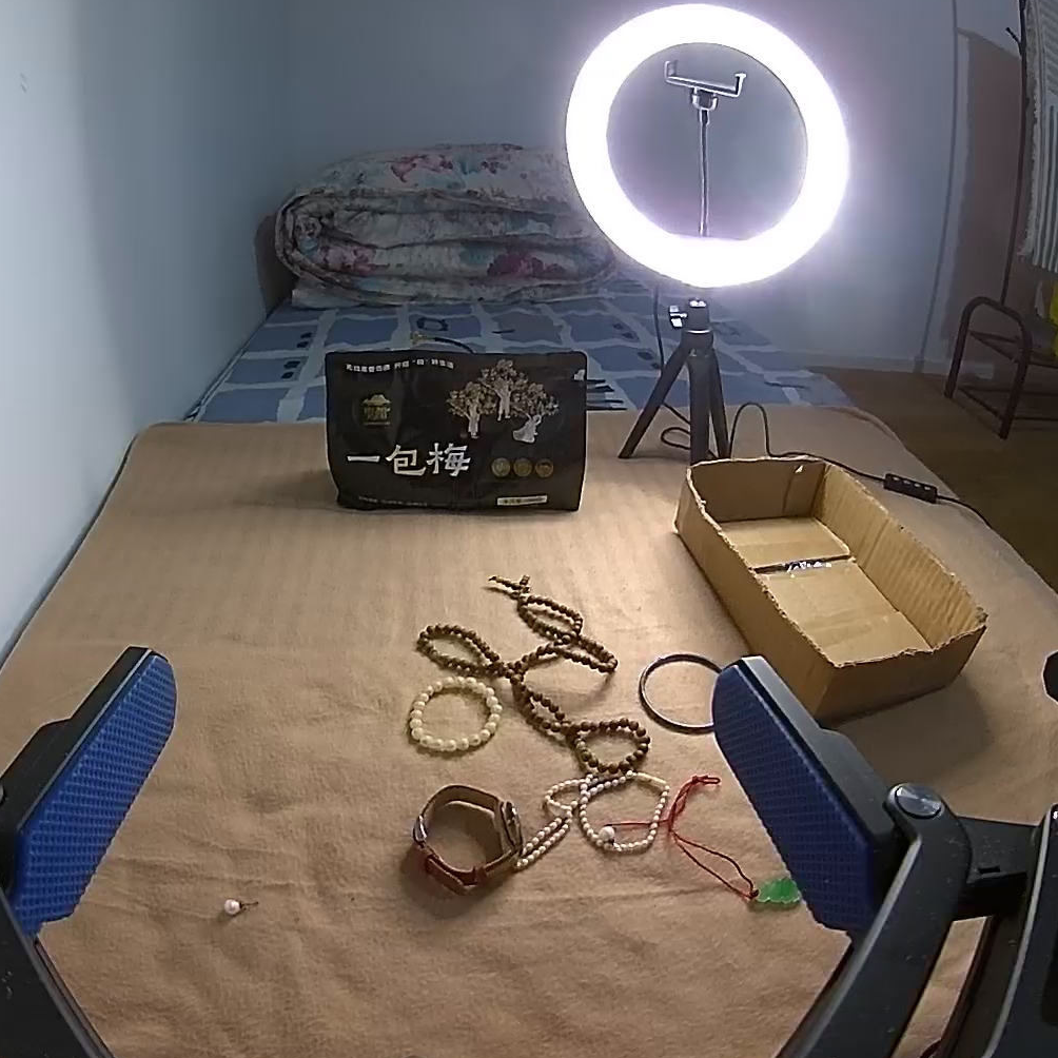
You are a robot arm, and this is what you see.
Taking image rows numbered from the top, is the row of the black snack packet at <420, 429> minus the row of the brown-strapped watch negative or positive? Negative.
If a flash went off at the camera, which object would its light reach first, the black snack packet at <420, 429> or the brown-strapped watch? The brown-strapped watch.
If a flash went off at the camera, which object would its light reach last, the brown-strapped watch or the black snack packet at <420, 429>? The black snack packet.
